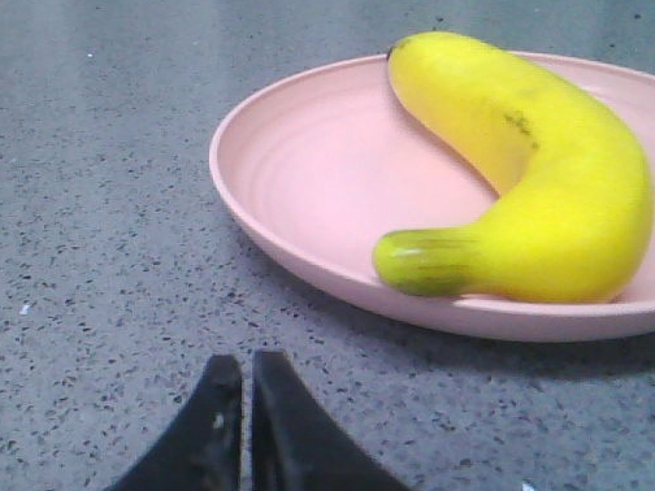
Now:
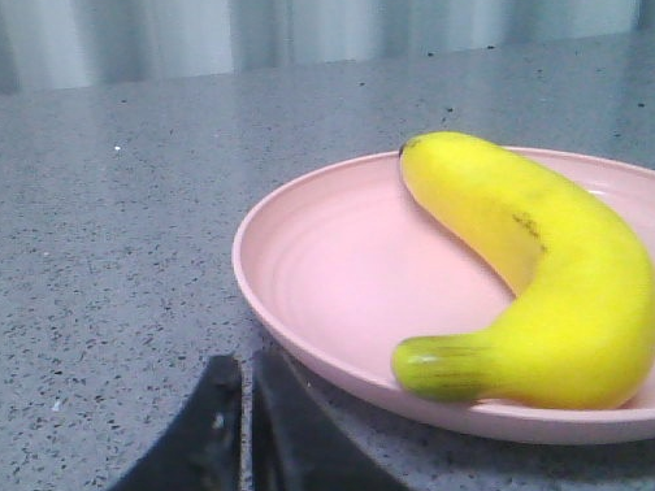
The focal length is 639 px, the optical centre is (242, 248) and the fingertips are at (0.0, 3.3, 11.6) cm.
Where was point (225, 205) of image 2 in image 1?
[203, 113]
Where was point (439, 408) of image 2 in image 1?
[421, 304]
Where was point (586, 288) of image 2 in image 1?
[578, 183]
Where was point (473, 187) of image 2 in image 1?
[463, 87]
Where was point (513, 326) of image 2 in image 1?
[502, 220]
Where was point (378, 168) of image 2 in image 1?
[365, 72]
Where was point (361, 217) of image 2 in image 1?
[345, 123]
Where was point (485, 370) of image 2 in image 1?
[470, 263]
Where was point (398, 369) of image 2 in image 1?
[379, 263]
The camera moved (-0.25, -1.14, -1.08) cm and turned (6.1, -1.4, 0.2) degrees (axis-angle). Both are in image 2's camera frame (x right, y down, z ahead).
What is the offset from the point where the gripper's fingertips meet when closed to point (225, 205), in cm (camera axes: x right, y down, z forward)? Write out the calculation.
Same point in image 1: (203, 113)
Lens distortion: small
Corrected for the turn = (203, 113) rotated by (-6.1, 1.4, -0.2) degrees = (219, 183)
Disparity in y = 183 − 205 = -22 px
Pixels from centre = 183 − 248 = -65 px
Depth = (focal length × move down − pixels from centre × move ahead) ÷ disparity = (639 × (-1.14) − (-65) × (-1.08)) ÷ (-22) = (-728.46 − 70.2) ÷ (-22) = -798.66 ÷ (-22) = 36.3 cm
Right of the camera = (x − centre x) × depth ÷ focal length = (225 − 242) × 36.3 ÷ 639 = -1.0 cm
Down from the camera = (y − centre y) × depth ÷ focal length = (205 − 248) × 36.3 ÷ 639 = -2.4 cm
From the fingertips = (right, down, depth) − fingertips = (-1.0, -2.4, 36.3) − (0.0, 3.3, 11.6) = (-1.0, -5.7, 24.7) cm
Between the fingers? no
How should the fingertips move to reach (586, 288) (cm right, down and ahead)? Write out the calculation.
Same point in image 1: (578, 183)
Lens distortion: small
Corrected for the turn = (578, 183) rotated by (-6.1, 1.4, -0.2) degrees = (596, 250)
Disparity in y = 250 − 288 = -38 px
Pixels from centre = 250 − 248 = 2 px
Depth = (focal length × move down − pixels from centre × move ahead) ÷ disparity = (639 × (-1.14) − 2 × (-1.08)) ÷ (-38) = (-728.46 − (-2.16)) ÷ (-38) = -726.3 ÷ (-38) = 19.1 cm
Right of the camera ≈ 10.1 cm
Down from the camera ≈ 1.2 cm
From the fingertips = (right, down, depth) − fingertips = (10.1, 1.2, 19.1) − (0.0, 3.3, 11.6) = (10.1, -2.1, 7.5) cm
Between the fingers? no
